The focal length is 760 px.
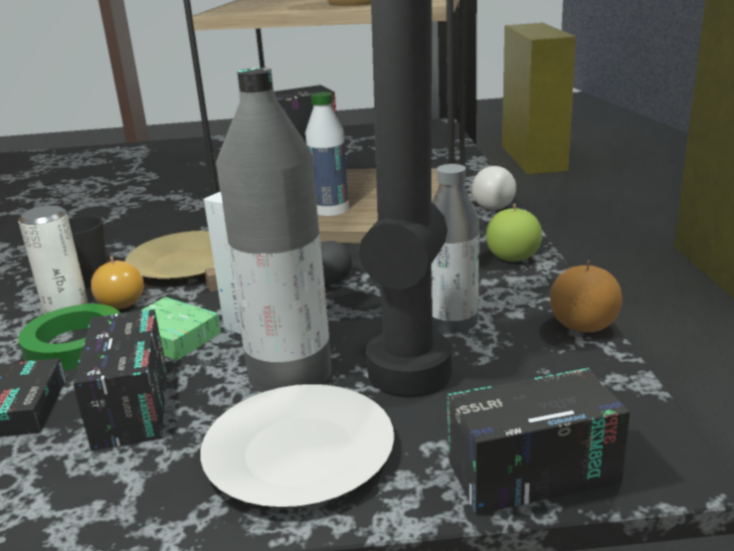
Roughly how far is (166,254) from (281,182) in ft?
1.565

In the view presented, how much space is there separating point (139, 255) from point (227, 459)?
0.493 m

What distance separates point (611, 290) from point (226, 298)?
0.422 meters

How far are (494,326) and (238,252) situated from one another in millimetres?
316

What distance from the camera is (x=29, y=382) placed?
0.756 meters

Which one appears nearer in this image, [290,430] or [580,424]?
[580,424]

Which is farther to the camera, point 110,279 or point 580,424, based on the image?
point 110,279

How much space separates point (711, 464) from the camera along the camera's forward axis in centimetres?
63.4

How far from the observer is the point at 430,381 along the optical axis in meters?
0.741

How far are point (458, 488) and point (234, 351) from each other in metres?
0.324

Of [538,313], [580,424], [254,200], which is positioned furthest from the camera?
[538,313]

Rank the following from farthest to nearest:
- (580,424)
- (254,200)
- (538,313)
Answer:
1. (538,313)
2. (254,200)
3. (580,424)

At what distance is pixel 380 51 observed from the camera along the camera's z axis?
2.055 feet

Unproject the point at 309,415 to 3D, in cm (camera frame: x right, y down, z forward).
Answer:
(-5.4, 13.2, 72.0)

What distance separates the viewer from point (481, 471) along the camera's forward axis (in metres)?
0.579

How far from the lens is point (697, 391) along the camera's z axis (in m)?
2.088

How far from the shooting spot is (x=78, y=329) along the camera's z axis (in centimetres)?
91.1

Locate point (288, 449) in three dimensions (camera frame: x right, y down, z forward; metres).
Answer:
(-0.069, 0.154, 0.678)

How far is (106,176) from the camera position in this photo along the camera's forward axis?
4.812ft

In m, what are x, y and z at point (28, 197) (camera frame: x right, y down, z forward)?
(-0.613, -0.141, 1.378)

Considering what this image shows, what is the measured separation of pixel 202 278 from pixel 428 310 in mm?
401

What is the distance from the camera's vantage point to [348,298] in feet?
3.096
